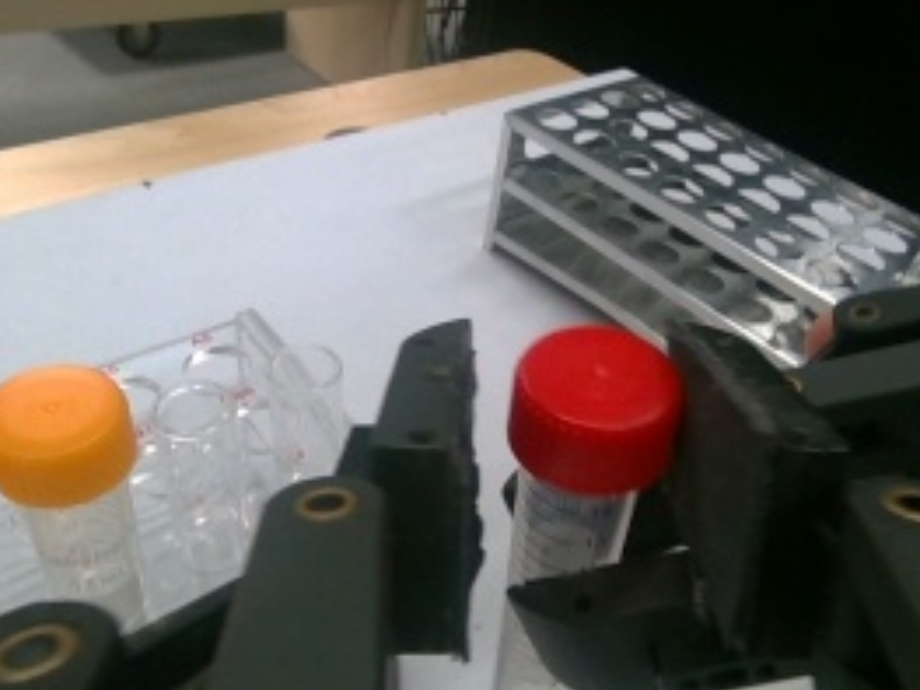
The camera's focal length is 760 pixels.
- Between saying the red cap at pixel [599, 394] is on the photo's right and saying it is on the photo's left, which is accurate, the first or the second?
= the first
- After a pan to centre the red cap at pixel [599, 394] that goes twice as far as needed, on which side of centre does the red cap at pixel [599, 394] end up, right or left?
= left
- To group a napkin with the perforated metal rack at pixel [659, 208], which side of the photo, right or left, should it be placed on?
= right
